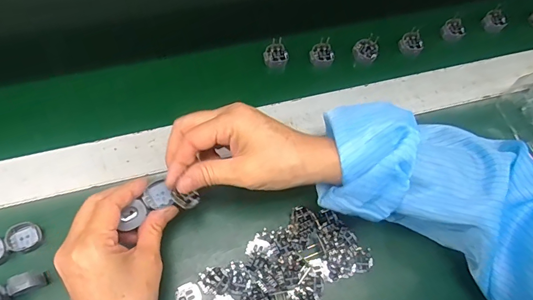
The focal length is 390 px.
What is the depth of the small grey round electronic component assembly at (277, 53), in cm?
45.7
